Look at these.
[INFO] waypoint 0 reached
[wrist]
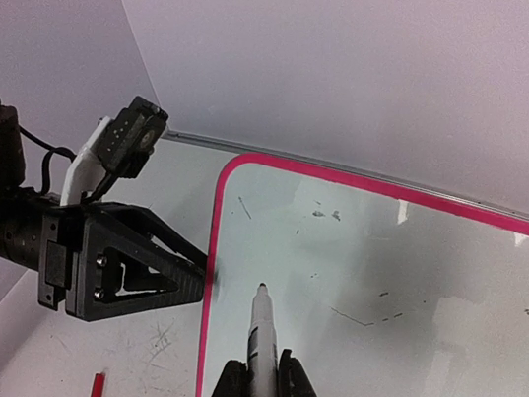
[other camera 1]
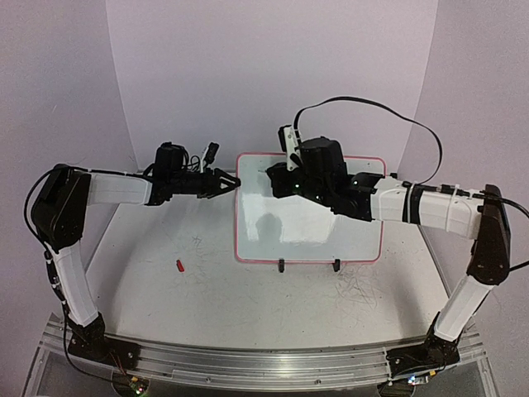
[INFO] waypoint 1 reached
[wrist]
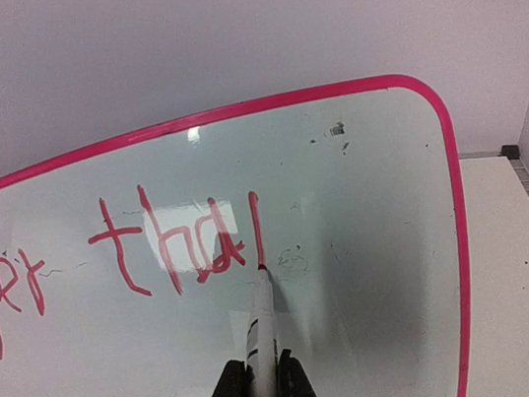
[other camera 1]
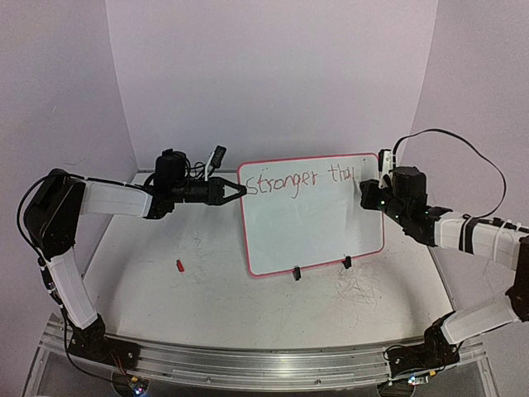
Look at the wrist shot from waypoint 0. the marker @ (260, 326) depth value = 11.4 centimeters.
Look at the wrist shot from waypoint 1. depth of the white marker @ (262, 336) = 10.2 centimeters.
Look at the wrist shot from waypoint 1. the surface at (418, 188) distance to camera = 13.4 centimeters.
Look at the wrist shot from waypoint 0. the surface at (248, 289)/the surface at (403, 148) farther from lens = The surface at (403, 148).
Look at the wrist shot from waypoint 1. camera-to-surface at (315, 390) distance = 14.8 centimeters.
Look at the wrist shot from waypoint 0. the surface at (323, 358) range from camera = 17.6 centimeters.
